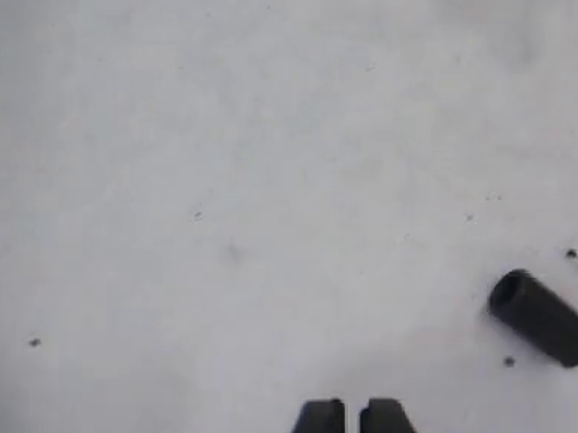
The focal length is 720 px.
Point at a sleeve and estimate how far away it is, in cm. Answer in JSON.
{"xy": [545, 317], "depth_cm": 25.0}
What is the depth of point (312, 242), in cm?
23.6
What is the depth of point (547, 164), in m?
0.259
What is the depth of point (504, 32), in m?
0.252
